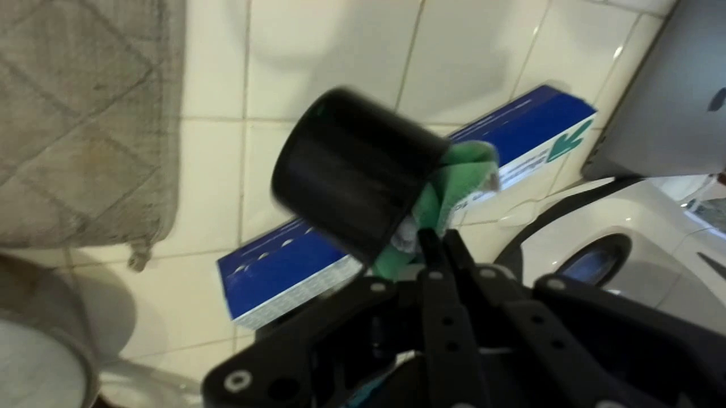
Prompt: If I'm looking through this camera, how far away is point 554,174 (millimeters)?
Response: 458 mm.

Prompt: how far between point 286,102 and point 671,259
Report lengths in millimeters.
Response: 460 mm.

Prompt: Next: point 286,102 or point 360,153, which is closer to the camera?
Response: Point 360,153.

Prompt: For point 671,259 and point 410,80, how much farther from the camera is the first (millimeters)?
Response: 158 mm.

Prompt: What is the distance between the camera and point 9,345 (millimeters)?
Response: 234 mm.

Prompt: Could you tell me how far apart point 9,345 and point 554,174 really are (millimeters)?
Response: 479 mm.

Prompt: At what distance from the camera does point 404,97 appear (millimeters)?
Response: 319 mm.

